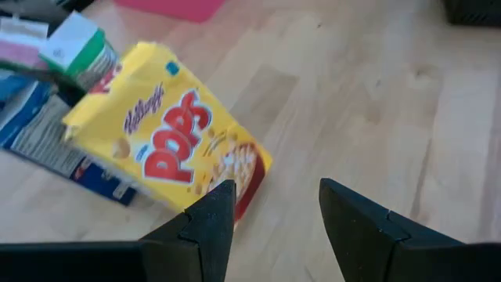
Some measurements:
If the cereal box seen at [168, 133] were dragged vertically to the bottom of the photo, would the bottom-left quarter contain it? yes
To set a cup down as far from the cereal box seen at [168, 133] as possible, which side of the image should it go on, right or left? right
Which way should the blue box seen at [47, 141] slide to get farther from the centre of the photo, left or right? left
If I pad the canvas so the blue box seen at [47, 141] ends up centred, which side needs no padding, left or right? right
